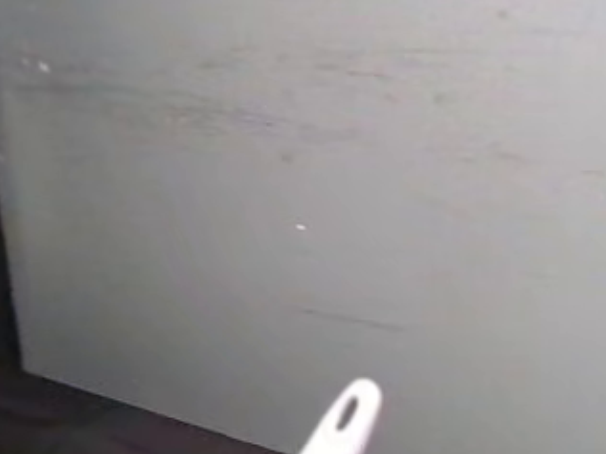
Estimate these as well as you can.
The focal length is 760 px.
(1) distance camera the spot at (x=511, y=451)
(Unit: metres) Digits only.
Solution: 0.735
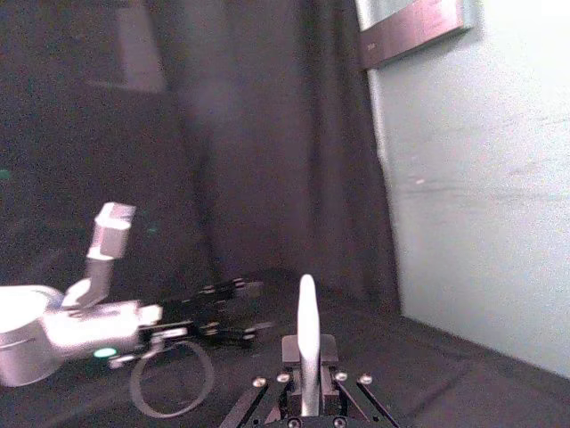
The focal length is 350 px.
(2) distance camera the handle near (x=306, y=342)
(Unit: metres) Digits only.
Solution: 0.143
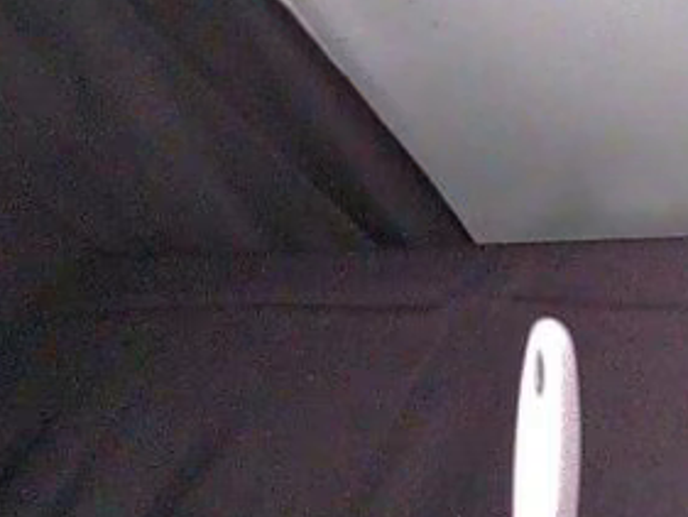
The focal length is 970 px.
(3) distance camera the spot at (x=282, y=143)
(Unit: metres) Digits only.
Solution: 1.014
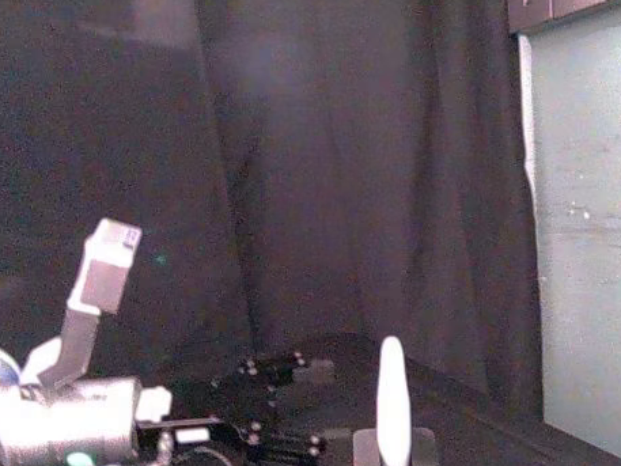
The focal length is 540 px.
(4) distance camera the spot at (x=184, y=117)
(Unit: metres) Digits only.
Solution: 0.772
